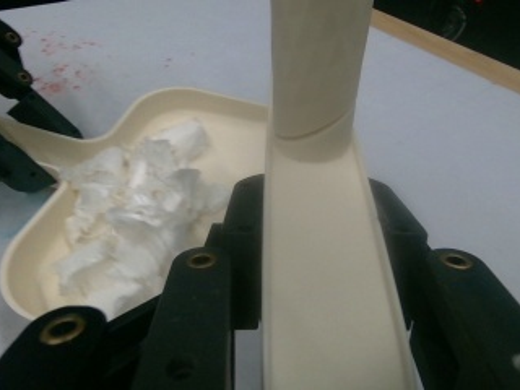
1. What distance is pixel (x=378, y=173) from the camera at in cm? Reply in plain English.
23.2 centimetres or so.
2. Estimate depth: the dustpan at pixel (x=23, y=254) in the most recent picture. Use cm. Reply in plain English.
Looks like 17.5 centimetres.
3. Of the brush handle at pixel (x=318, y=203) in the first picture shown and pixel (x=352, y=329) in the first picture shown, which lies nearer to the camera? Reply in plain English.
That's pixel (x=352, y=329) in the first picture shown.
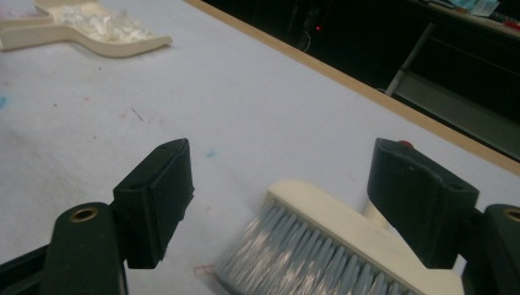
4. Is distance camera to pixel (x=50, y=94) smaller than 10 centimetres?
nope
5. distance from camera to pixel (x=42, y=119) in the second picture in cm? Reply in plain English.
I'd estimate 22.9 centimetres.
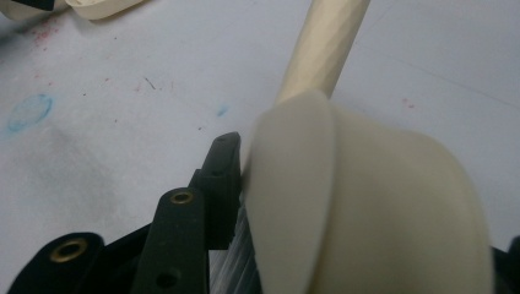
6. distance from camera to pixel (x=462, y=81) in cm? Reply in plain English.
It's about 18.7 centimetres away.
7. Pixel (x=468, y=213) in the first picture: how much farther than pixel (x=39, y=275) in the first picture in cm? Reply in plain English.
3.2 centimetres behind.
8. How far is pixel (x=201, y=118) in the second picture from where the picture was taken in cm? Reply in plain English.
About 27.9 centimetres from the camera.
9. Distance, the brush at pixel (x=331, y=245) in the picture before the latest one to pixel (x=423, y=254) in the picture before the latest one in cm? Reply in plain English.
Estimated: 11.8 centimetres.
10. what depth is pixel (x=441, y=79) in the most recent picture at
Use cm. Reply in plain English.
Looks like 19.1 centimetres.
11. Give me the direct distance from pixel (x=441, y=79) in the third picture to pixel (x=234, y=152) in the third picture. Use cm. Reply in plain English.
Best guess: 17.9 centimetres.
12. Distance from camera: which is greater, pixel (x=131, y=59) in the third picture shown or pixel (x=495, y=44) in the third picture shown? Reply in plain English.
I'd go with pixel (x=131, y=59) in the third picture shown.
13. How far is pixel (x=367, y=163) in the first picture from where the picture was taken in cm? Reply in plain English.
Pixel (x=367, y=163) in the first picture sits about 23.9 centimetres away.
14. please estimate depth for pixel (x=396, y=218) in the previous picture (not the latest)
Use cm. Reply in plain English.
8.4 centimetres, roughly.
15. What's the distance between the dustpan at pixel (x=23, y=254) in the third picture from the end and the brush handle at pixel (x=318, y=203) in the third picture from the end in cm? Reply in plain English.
My estimate is 15.7 centimetres.
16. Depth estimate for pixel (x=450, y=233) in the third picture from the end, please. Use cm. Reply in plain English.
Close to 19.9 centimetres.
